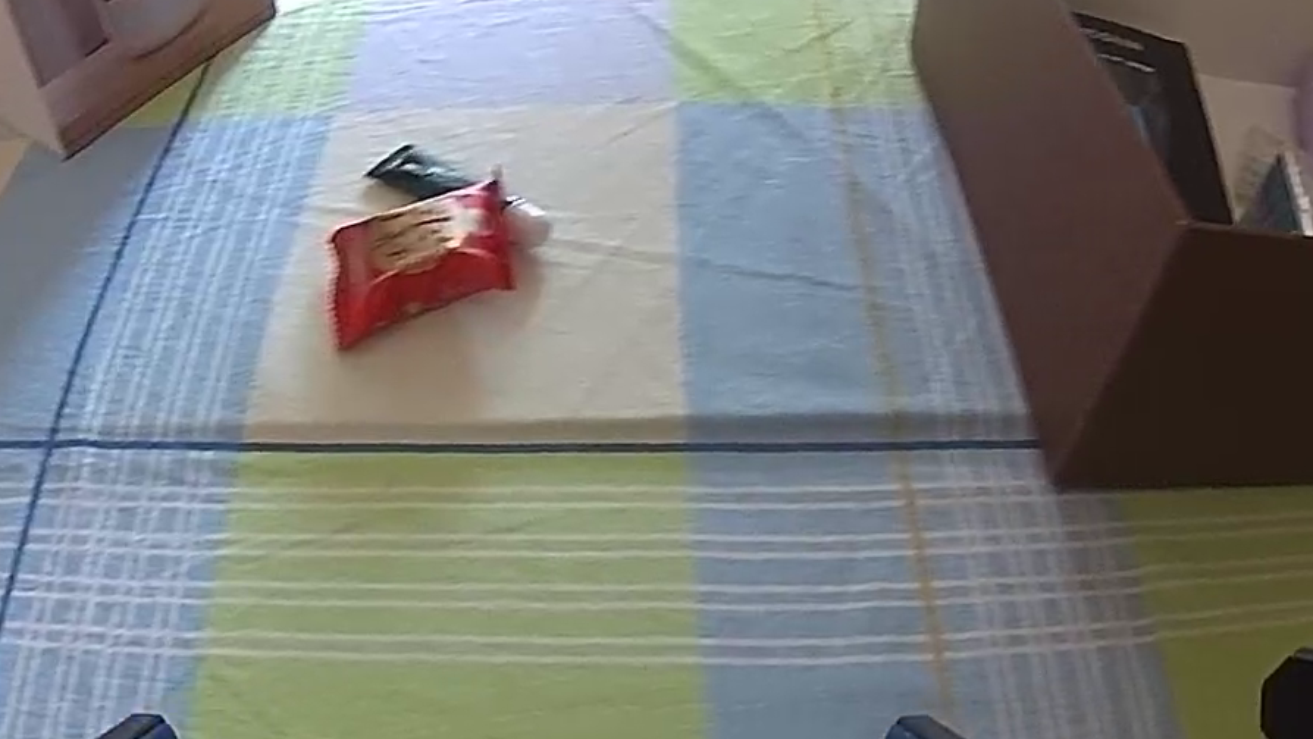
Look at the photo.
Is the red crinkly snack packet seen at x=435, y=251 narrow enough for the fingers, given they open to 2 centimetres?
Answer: No.
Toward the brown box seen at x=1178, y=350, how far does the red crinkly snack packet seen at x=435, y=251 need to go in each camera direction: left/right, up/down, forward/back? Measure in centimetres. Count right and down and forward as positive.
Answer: (21.3, 3.9, -9.3)
